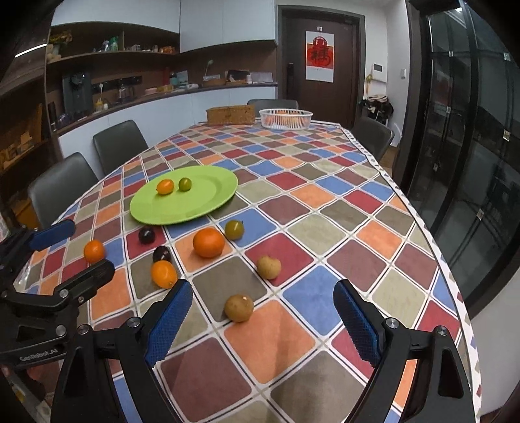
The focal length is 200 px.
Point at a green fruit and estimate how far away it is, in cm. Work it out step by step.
Pixel: (235, 229)
Edges: (234, 219), (234, 241)
Apparent size = 241 − 219 = 22 px
Physical size ≈ 3.0 cm
Depth = focal length × physical size ÷ apparent size = 200 × 3.0 ÷ 22 = 27.3 cm
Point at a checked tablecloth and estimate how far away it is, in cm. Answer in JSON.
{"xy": [302, 299], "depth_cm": 20.4}
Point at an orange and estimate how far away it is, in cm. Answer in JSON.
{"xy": [94, 251], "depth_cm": 22.0}
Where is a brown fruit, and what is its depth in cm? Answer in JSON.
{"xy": [240, 307], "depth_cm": 17.5}
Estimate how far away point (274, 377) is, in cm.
13.9
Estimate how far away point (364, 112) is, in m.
1.80
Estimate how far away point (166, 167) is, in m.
0.51
